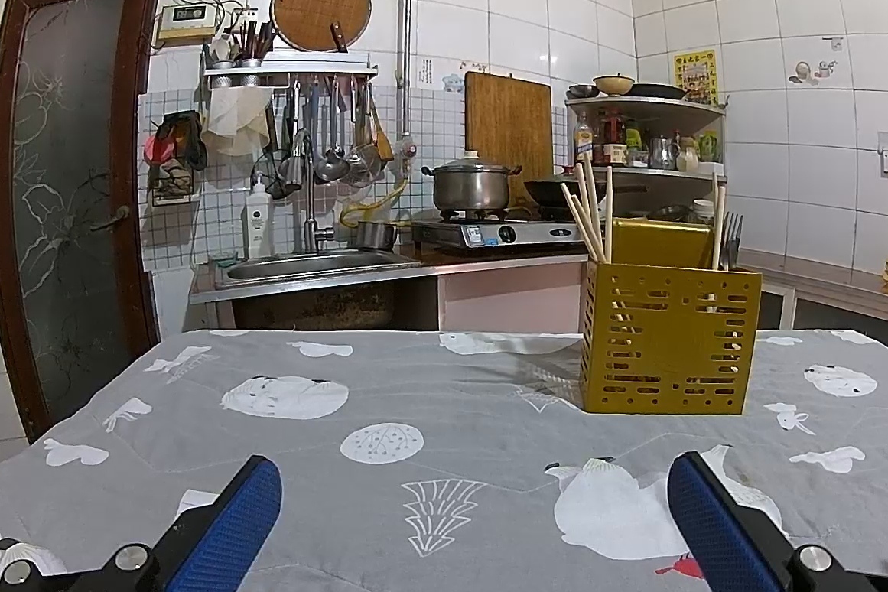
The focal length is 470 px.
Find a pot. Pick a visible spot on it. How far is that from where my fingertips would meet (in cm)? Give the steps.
Where the fingertips would meet: pixel (470, 450), depth ~ 13.1 cm
Pot: pixel (471, 185), depth ~ 139.6 cm
Forward = object depth - fingertip depth = 139.6 - 13.1 = 126.5 cm
Right of the fingertips ~ 0.2 cm
Down from the fingertips ~ -46.6 cm
Straight-line distance = sqrt(forward**2 + right**2 + down**2) = sqrt(126.5**2 + 0.2**2 + (-46.6)**2) = 134.8 cm
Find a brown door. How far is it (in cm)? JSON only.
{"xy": [73, 193], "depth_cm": 107.7}
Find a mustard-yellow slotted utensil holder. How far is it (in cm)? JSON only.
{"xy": [669, 344], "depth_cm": 37.2}
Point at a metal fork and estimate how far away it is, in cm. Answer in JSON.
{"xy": [732, 239], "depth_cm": 40.4}
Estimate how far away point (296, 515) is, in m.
0.249
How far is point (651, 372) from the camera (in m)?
0.380
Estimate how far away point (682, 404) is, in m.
0.382
